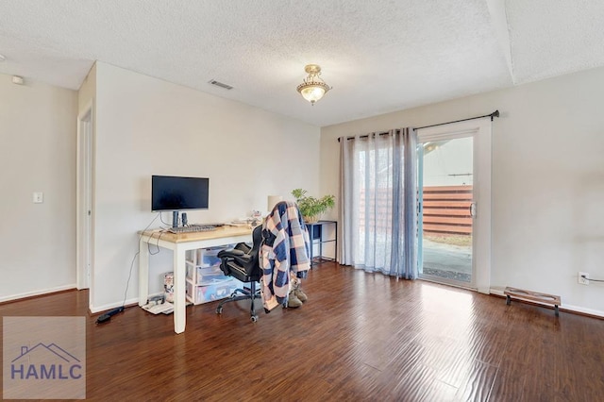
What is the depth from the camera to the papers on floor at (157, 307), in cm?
280.1
